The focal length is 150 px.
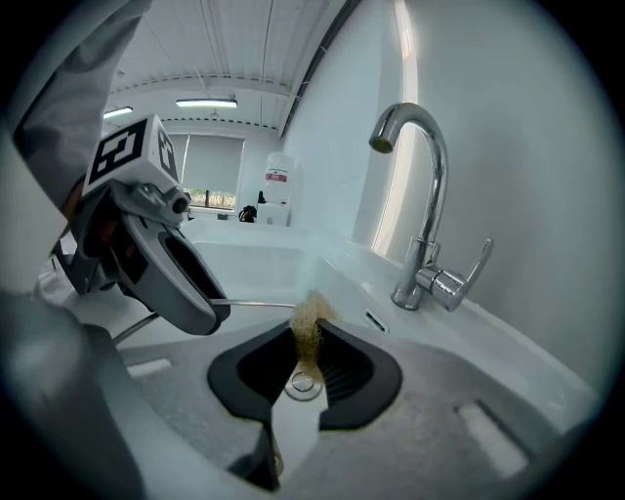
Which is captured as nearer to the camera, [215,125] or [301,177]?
[301,177]

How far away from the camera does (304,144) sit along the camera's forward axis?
4.053 ft

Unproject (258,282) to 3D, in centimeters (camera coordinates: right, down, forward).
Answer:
(-14.2, 10.2, 39.4)

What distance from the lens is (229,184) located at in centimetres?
363.8

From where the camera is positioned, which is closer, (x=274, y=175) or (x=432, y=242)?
(x=432, y=242)

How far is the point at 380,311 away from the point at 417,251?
10.2cm

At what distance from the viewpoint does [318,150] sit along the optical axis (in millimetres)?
830

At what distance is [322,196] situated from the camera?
70.4cm

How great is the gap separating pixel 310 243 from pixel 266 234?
15.3 centimetres

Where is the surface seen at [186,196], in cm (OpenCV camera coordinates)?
(-12.9, -5.2, 12.4)

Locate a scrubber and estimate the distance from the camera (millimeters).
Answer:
(310, 318), 99 millimeters

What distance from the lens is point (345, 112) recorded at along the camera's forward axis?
538mm

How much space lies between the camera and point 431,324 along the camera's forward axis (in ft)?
0.521

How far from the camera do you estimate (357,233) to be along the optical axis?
45.4 cm

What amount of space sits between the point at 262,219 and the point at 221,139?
3.968m

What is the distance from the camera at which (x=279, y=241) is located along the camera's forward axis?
1.518 ft

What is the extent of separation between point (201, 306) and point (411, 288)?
0.824 feet

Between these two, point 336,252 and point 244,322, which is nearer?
point 244,322
